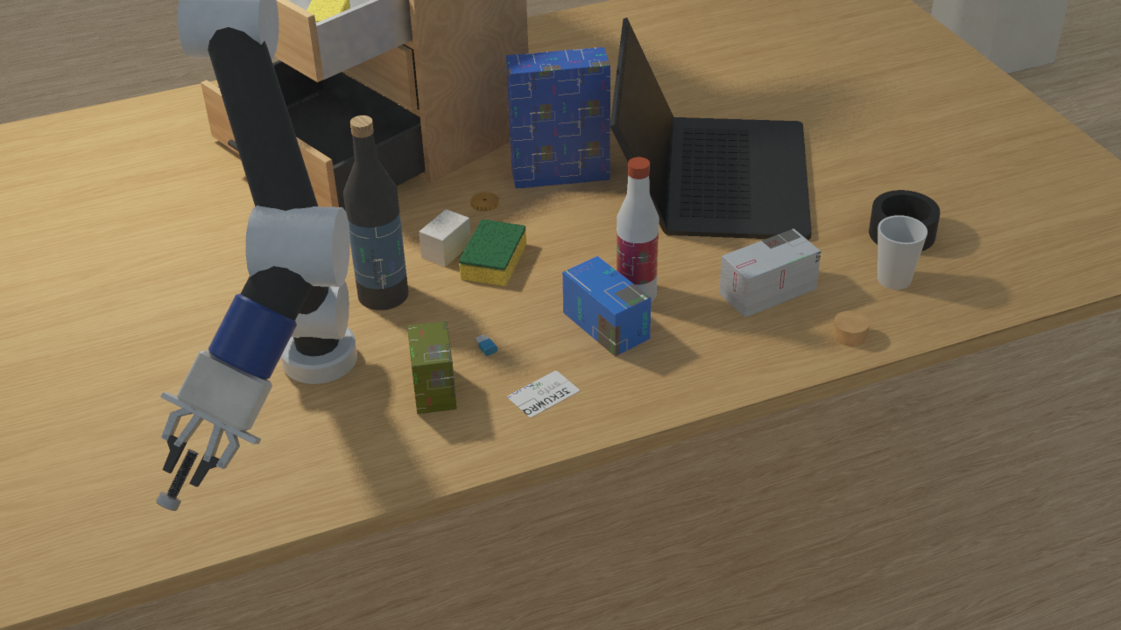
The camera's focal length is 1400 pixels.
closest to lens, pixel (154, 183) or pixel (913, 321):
Pixel (913, 321).
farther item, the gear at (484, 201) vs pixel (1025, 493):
Pixel (1025, 493).
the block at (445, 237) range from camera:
7.0 ft.
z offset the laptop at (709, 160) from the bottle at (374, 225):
1.2 ft.
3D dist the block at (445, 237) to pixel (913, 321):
2.3 ft.
